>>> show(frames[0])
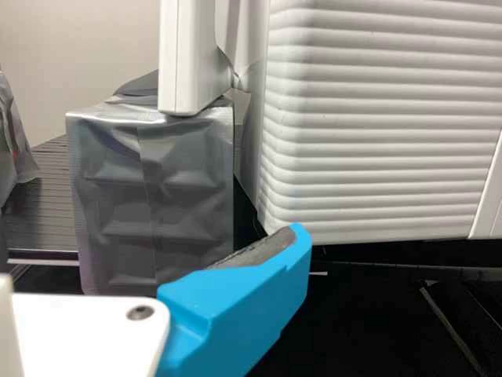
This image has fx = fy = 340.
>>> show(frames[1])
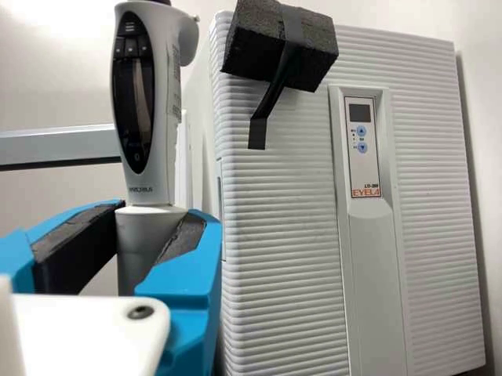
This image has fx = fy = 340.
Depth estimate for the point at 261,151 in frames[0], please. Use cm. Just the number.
20.2
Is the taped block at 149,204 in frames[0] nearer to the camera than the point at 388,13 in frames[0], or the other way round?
point at 388,13 in frames[0]
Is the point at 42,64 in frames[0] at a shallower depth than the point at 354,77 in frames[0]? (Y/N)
N
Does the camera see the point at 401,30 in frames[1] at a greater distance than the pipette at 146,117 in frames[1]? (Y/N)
Y
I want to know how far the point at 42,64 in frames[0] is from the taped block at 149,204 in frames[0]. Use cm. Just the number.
86.9
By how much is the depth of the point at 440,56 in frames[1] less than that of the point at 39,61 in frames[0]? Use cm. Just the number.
40.1
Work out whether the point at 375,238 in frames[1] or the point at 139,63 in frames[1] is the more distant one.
point at 375,238 in frames[1]
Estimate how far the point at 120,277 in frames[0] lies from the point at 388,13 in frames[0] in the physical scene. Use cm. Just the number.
22.0
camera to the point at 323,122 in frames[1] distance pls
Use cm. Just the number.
39.0
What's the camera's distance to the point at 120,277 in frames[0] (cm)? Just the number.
23.4
